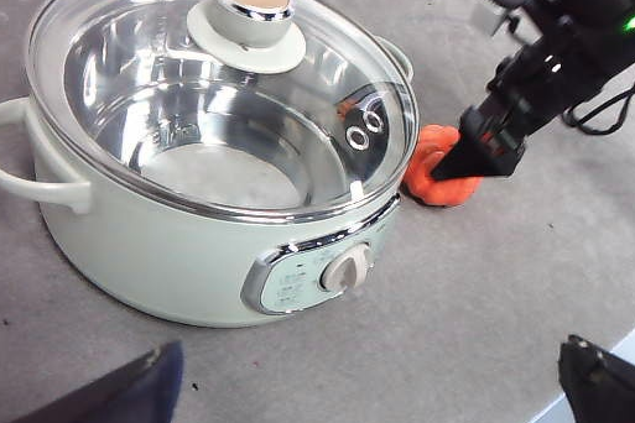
Q: Exercise: find the lateral displacement from the fingertips to the pot at pixel [220, 125].
A: Left 131 mm
Q: After a 930 mm push forward along its pointing axis, is the end effector still shy of the lid at pixel [275, 140]? Return a boolean.
A: False
Q: How far do the arm's fingertips sit from the orange pumpkin at pixel [437, 137]?
A: About 422 mm
